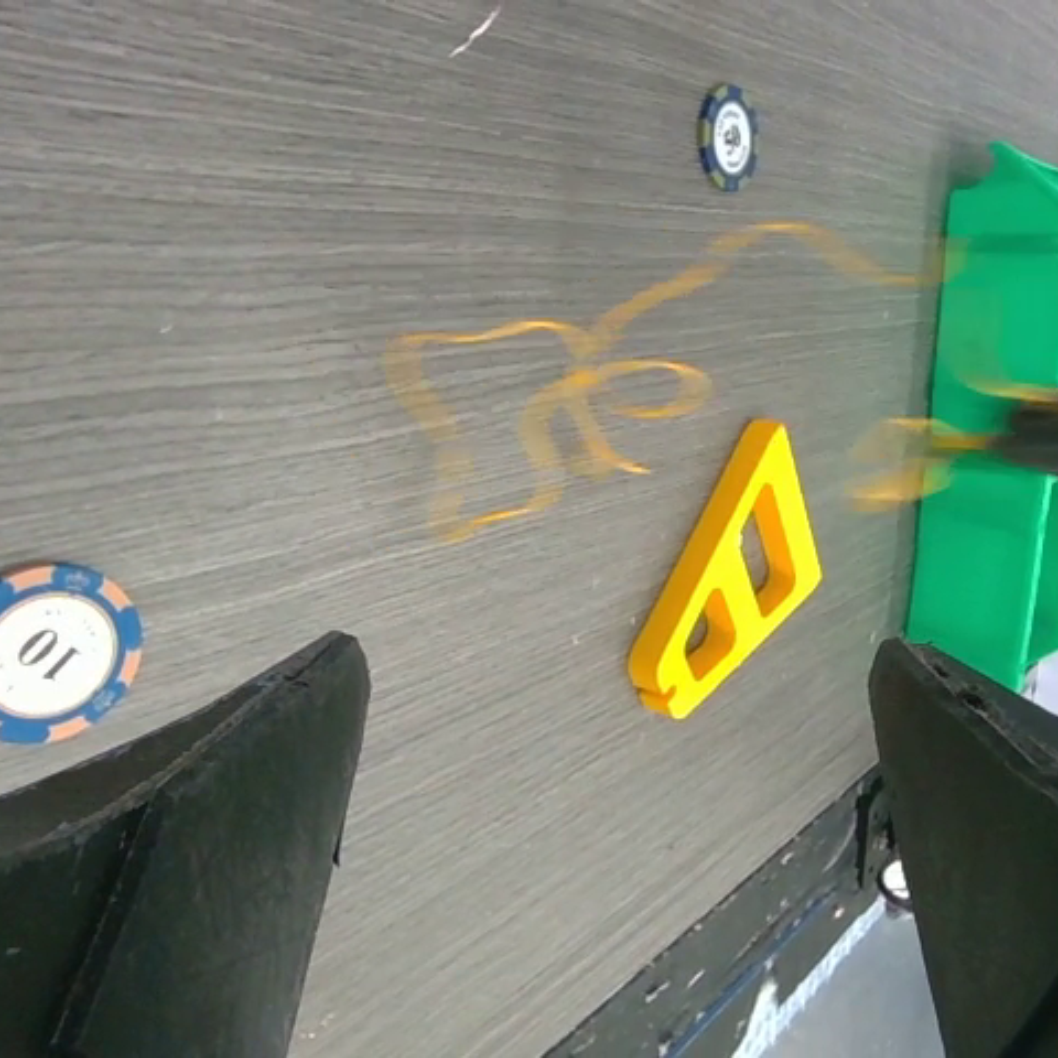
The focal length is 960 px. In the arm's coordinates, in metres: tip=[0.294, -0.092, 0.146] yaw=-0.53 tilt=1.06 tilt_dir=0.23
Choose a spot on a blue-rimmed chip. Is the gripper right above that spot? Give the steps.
Blue-rimmed chip: pixel (42, 640)
Spot straight below the gripper: (188, 529)
Error right in the picture ≈ -0.036 m
Error up in the picture ≈ -0.018 m
Picture right, in the arm's axes = (cos(yaw), sin(yaw)) = (cos(-0.53), sin(-0.53)) = (0.863, -0.506)
Picture up, in the arm's axes = (-sin(yaw), cos(yaw)) = (0.506, 0.863)
Move = error right * picture right + error up * picture up = -0.036 * (0.863, -0.506) + (-0.018) * (0.506, 0.863) = (-0.040, 0.003) m
Target = tip + move = (0.294, -0.092) + (-0.040, 0.003) = (0.254, -0.089) m
Distance to move = sqrt((-0.040)^2 + 0.003^2) = 0.040 m
Lined up (within 0.02 m)? 0.040 >= 0.02, so no
